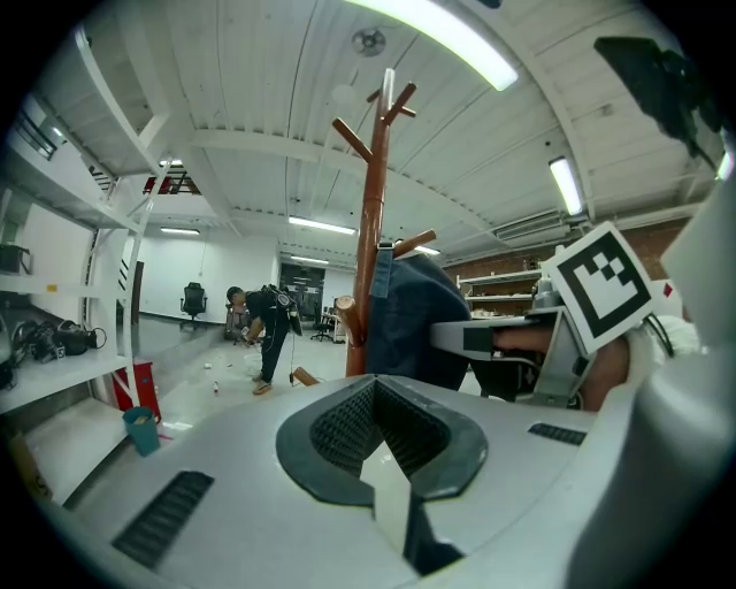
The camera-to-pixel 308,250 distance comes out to 464cm.
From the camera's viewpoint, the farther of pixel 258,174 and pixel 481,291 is pixel 481,291.
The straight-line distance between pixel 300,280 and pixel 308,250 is 89cm.
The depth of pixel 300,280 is 478cm.
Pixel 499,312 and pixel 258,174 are 491cm apart.
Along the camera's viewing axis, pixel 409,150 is 163cm out.
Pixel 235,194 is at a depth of 243cm.
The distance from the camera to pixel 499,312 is 306cm.
